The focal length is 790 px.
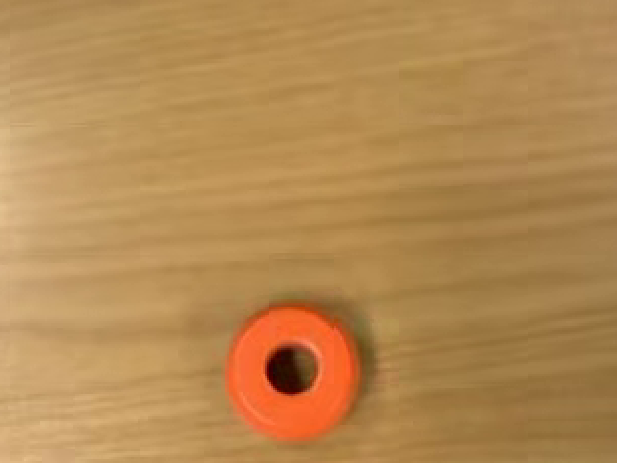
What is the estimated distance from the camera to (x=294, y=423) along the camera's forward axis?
24.3 centimetres

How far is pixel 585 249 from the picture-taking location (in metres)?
0.28

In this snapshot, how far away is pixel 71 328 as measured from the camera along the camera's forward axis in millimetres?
269

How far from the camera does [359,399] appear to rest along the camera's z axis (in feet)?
0.87

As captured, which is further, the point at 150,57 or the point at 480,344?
the point at 150,57

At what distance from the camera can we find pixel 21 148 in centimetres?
28.3

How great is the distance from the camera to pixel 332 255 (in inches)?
10.83

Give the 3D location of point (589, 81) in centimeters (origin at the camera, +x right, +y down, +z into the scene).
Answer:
(10.1, -5.4, 29.0)

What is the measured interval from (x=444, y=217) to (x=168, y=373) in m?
0.11

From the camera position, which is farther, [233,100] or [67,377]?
[233,100]

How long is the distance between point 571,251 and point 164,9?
6.80 inches

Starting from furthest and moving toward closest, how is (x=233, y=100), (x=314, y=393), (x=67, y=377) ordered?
(x=233, y=100), (x=67, y=377), (x=314, y=393)

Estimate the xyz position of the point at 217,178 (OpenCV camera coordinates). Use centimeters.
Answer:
(-3.3, -1.9, 28.1)

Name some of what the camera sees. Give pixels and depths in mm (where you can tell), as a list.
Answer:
- orange ring (251, 385)
- table (69, 225): 277 mm

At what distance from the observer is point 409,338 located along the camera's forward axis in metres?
0.27

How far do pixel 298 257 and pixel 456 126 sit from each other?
74 millimetres

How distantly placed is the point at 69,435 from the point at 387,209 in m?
0.13

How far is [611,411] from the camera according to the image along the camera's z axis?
10.40 inches
